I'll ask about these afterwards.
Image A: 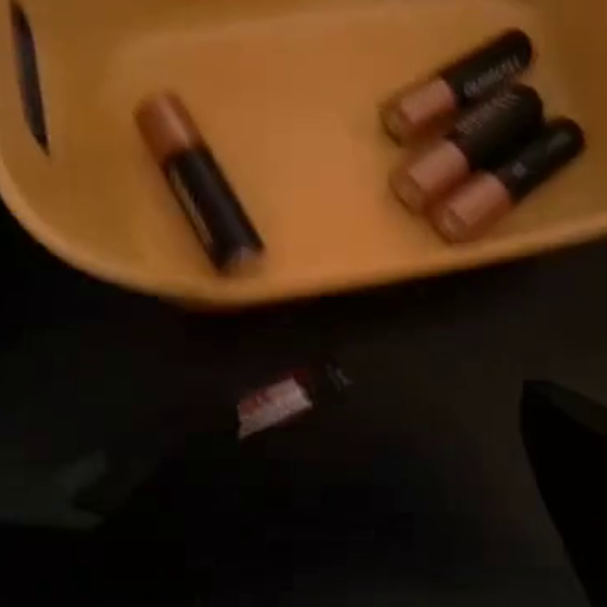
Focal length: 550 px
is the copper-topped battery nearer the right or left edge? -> Right.
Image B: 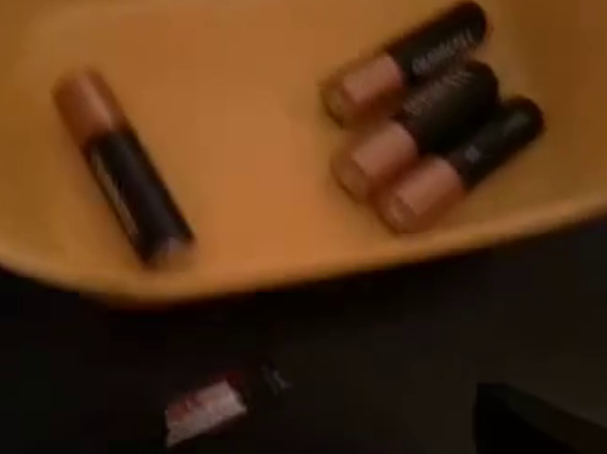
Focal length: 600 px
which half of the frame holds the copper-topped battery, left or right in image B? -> Right.
